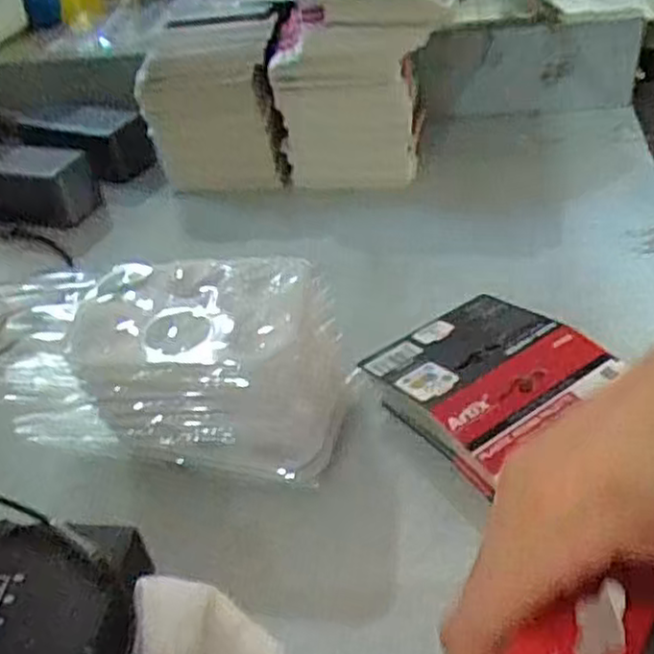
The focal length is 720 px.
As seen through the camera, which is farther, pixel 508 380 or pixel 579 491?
pixel 508 380

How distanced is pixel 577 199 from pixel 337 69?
21.5 centimetres

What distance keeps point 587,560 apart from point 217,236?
46.8 cm

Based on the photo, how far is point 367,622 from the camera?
329mm

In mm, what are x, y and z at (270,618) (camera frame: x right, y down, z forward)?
(-26, 134, 328)

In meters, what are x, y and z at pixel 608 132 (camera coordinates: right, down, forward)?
(0.251, -0.174, 0.654)

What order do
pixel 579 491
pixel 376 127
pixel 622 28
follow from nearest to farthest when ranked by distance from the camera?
1. pixel 579 491
2. pixel 376 127
3. pixel 622 28

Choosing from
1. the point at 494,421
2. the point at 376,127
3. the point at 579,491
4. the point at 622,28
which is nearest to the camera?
the point at 579,491

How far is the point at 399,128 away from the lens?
0.593 m

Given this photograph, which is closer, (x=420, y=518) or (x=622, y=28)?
(x=420, y=518)

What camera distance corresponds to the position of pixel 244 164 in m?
0.647

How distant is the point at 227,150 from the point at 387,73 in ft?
0.506

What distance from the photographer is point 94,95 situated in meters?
0.705

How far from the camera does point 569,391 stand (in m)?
0.369

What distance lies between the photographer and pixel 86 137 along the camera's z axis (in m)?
0.685

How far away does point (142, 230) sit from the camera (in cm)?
61.6

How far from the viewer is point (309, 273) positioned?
1.297ft

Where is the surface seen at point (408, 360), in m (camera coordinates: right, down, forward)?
(0.046, 0.019, 0.407)

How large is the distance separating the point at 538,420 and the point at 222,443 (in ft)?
0.533

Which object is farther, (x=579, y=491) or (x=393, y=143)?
(x=393, y=143)

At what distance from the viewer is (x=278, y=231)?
1.902 ft

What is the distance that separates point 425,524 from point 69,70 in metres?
0.606
